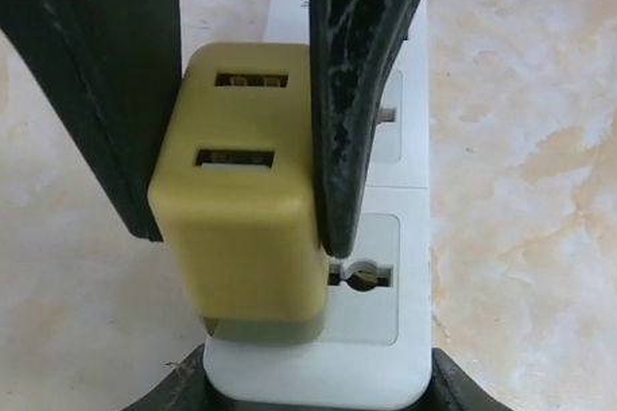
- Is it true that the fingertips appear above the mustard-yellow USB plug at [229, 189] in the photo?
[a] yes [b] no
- b
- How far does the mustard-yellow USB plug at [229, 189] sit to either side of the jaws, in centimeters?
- left by 1.3 centimeters
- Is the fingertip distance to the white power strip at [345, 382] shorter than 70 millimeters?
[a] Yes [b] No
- a
